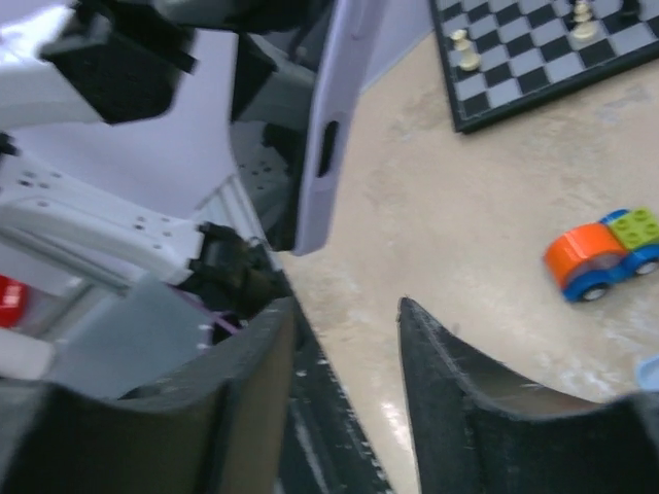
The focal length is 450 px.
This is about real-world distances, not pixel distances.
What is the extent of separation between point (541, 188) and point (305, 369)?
340 millimetres

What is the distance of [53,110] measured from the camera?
305 millimetres

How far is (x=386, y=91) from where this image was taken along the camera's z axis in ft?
2.336

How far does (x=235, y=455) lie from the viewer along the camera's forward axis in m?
0.078

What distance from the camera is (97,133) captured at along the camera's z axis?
68.4cm

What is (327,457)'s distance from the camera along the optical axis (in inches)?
18.26

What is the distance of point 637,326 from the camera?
36.7cm

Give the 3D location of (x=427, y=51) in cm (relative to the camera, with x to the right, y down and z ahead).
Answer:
(15.6, -30.8, 70.0)

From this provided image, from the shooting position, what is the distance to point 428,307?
0.488 m

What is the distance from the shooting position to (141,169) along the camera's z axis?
2.458 ft

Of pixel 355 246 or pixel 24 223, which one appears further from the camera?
pixel 355 246

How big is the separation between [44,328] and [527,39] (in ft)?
3.550

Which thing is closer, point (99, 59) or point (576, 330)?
point (99, 59)

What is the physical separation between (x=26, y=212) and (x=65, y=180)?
4.7 centimetres

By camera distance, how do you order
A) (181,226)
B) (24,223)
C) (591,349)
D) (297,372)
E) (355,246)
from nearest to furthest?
(591,349) → (24,223) → (181,226) → (297,372) → (355,246)

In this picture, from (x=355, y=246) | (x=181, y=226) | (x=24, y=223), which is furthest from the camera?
(x=355, y=246)

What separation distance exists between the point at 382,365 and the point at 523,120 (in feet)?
1.114

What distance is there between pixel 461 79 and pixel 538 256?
28.2 cm

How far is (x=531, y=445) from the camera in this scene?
0.161 feet

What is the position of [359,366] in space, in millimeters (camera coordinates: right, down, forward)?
(35, 135, 501)

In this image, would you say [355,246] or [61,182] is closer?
[61,182]

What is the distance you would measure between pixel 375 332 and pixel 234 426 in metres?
0.446

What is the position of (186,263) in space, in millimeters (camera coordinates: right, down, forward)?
(-155, 19, 493)
